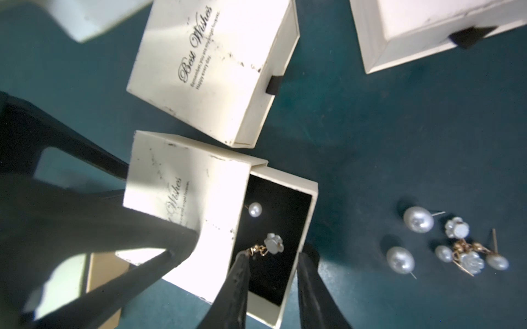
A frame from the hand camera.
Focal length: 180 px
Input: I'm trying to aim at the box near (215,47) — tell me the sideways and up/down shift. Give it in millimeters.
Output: 29 left, 95 up
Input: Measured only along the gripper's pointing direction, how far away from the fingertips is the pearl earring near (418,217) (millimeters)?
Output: 19
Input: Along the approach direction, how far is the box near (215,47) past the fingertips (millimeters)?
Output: 55
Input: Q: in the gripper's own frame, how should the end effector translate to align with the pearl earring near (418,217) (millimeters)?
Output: 87 right, 14 up
